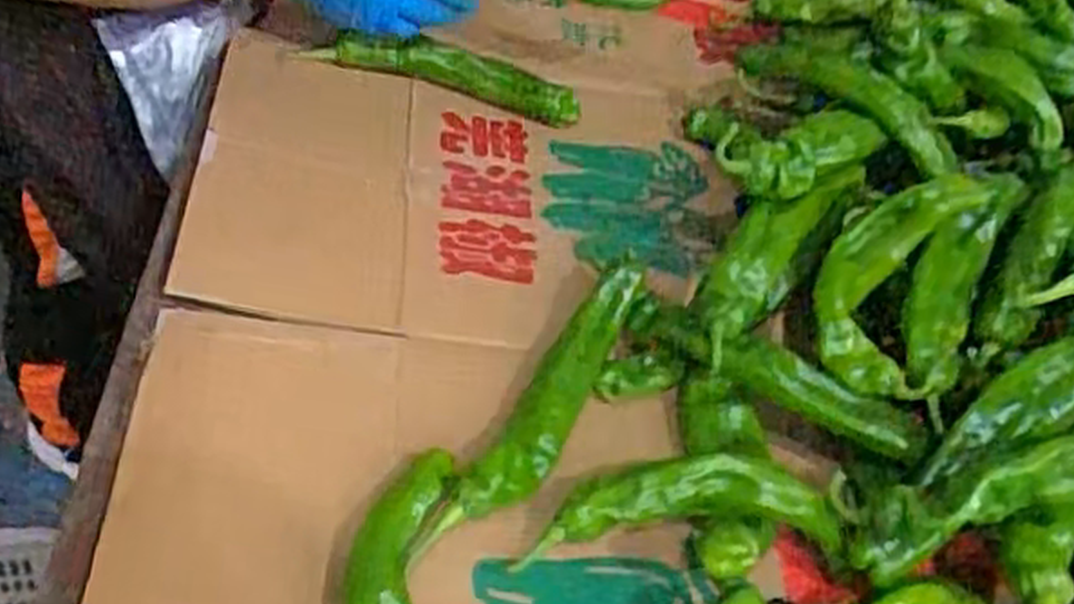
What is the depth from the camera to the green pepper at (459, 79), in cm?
87.3
